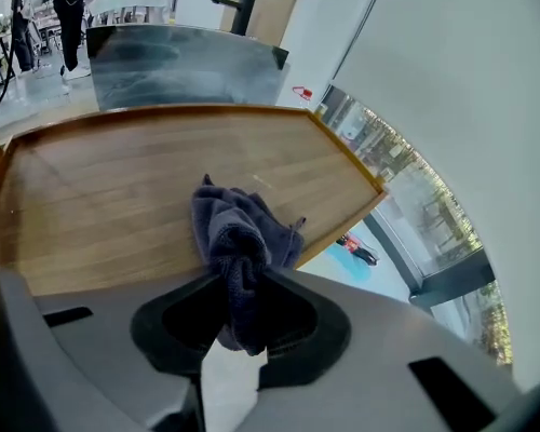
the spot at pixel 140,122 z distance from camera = 6.8 inches
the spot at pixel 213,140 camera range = 8.5 inches
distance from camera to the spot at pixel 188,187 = 6.7 inches
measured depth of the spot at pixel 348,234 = 21.8 inches
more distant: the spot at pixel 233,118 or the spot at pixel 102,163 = the spot at pixel 233,118
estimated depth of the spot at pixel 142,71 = 7.6 inches
